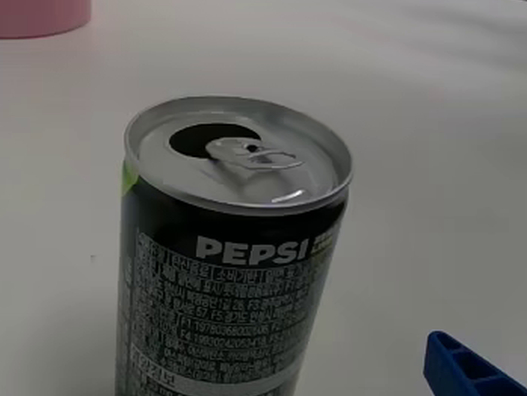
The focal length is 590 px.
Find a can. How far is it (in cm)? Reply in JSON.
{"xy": [227, 239], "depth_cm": 12.0}
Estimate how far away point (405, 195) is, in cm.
33.2
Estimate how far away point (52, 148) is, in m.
0.335
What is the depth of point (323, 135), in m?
0.147
